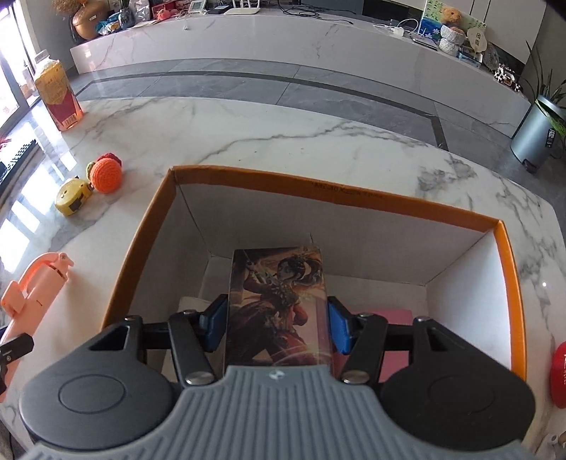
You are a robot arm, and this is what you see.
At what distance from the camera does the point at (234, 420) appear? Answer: 43 mm
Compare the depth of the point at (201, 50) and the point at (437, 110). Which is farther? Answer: the point at (201, 50)
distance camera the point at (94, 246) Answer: 242 mm
